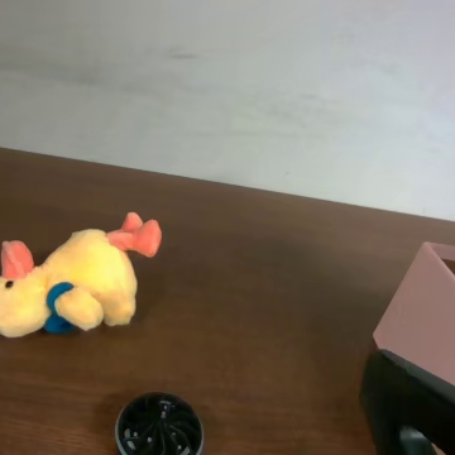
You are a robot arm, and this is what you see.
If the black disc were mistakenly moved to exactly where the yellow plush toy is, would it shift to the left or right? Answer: Left.
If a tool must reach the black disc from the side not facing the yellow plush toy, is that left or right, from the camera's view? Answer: Right.
